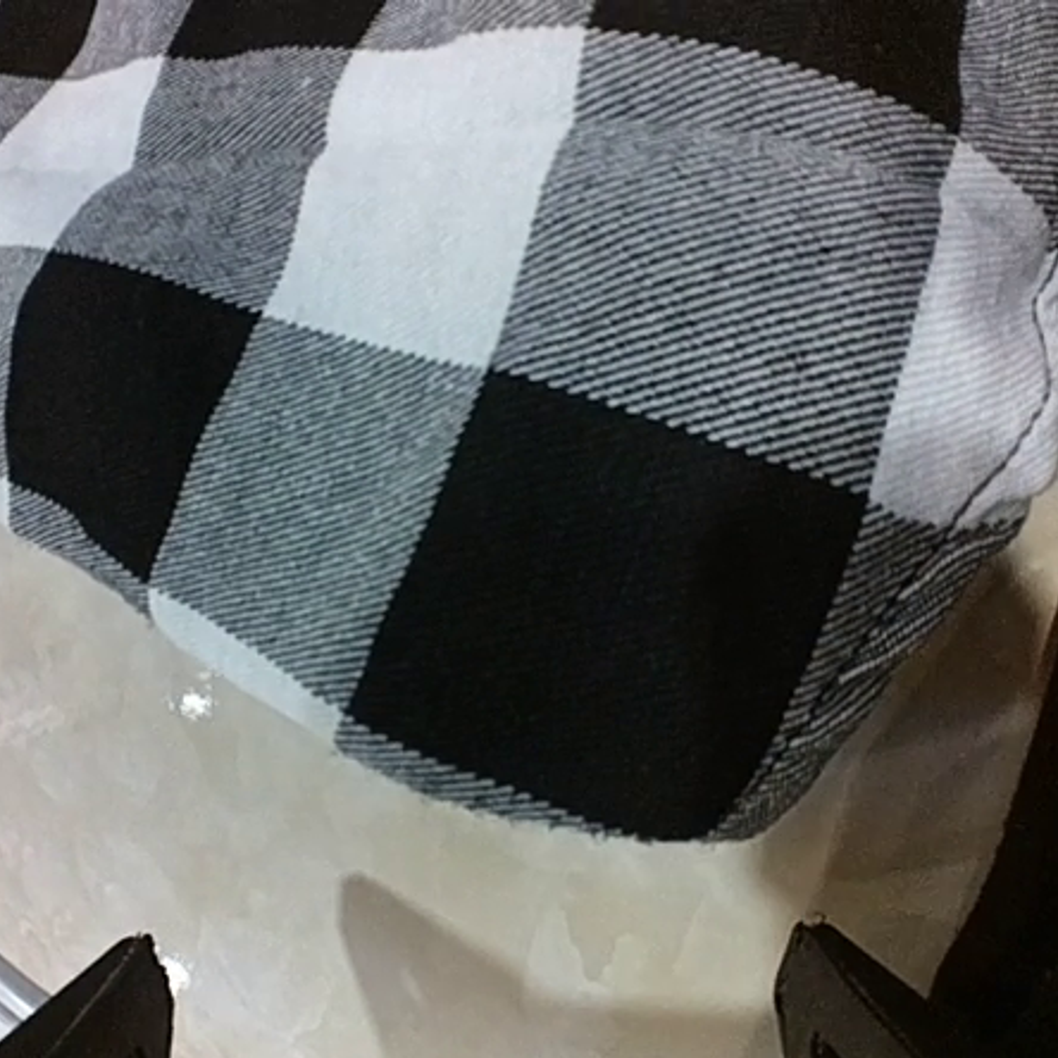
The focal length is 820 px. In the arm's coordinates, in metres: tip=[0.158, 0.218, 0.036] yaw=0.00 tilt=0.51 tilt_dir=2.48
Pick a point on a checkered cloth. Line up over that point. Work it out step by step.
Checkered cloth: pixel (549, 387)
Where the gripper would land: (547, 890)
Gap right in the picture ≈ 0.010 m
Gap up in the picture ≈ 0.072 m
Picture right, in the arm's axes = (cos(yaw), sin(yaw)) = (cos(0.00), sin(0.00)) = (1.000, 0.000)
Picture up, in the arm's axes = (-sin(yaw), cos(yaw)) = (0.000, 1.000)
Move = gap right × picture right + gap up × picture up = 0.010 × (1.000, 0.000) + 0.072 × (0.000, 1.000) = (0.010, 0.072) m
New position = tip + move = (0.158, 0.218) + (0.010, 0.072) = (0.168, 0.290) m
Length of the move = √(0.010² + 0.072²) = 0.073 m
Lined up to begin with (within 0.02 m)? 0.073 ≥ 0.02, so no
